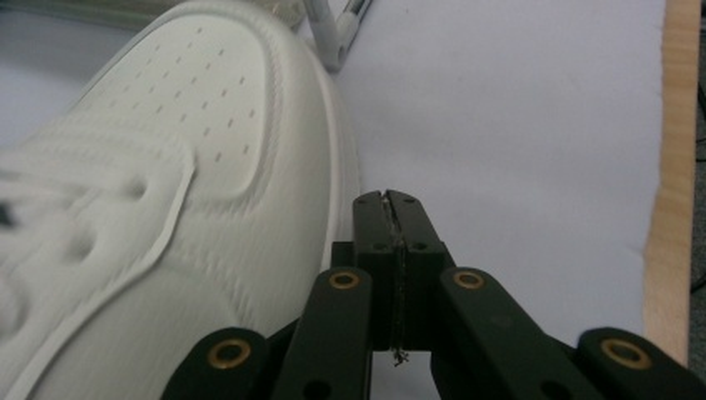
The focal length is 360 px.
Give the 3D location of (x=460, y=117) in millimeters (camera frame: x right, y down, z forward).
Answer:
(46, -35, 153)

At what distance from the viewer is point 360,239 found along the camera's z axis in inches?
3.23

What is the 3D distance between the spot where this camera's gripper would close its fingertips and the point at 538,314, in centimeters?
6.1

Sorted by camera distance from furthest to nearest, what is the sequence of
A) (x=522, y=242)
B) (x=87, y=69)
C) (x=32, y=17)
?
(x=32, y=17) > (x=87, y=69) > (x=522, y=242)

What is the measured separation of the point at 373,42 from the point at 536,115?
8.5 cm

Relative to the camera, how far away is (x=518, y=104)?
15.1cm

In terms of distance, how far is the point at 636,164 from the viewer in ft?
0.431

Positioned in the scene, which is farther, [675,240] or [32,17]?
[32,17]

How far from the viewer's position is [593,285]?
4.65 inches

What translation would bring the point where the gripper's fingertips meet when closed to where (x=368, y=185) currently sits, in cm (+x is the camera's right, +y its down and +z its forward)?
(-0.2, -1.2, 3.5)

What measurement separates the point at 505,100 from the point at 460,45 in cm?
3.7

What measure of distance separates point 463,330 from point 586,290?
8.3 cm

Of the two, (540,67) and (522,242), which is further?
(540,67)

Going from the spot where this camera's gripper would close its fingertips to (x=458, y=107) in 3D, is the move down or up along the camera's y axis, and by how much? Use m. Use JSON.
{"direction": "up", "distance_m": 0.046}

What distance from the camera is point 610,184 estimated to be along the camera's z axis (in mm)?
130

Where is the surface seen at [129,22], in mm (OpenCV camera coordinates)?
(-136, -108, 219)

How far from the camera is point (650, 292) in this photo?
0.417 feet

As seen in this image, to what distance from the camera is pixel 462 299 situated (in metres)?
0.065

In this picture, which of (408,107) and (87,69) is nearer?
(408,107)

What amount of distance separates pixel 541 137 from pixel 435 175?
0.045 metres

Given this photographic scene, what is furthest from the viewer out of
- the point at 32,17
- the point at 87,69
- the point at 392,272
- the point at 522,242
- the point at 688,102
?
the point at 32,17

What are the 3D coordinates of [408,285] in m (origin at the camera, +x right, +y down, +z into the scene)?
(0.012, 0.018, 0.077)

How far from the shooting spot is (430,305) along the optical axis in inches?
3.00

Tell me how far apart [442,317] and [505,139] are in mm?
100

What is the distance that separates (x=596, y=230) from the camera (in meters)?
0.125

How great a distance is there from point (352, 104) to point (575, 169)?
95 mm

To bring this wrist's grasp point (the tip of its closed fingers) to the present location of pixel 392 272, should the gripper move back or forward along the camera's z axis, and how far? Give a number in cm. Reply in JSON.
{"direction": "back", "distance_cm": 3.5}
